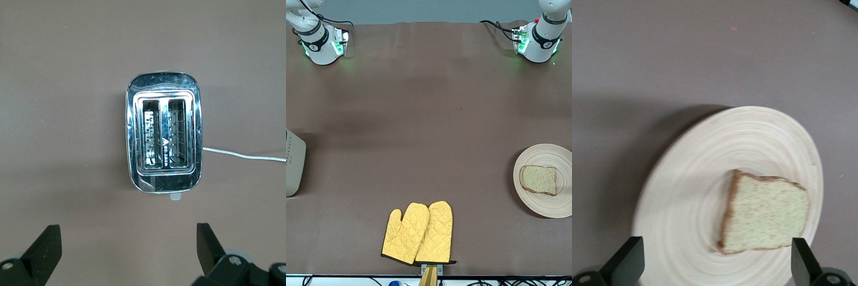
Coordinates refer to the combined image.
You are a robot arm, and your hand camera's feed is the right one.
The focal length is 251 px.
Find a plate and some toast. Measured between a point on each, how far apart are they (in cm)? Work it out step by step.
Plate: pixel (686, 213), depth ≈ 31.3 cm
Toast: pixel (765, 213), depth ≈ 36.7 cm
Offset across the image ≈ 10.6 cm
Depth offset = 36.7 - 31.3 = 5.4 cm
Straight-line distance = √(offset across the image² + depth offset²) = √(10.6² + 5.4²) = 11.9 cm
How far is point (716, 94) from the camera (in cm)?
32.8
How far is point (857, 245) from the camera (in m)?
0.600
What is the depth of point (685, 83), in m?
0.301
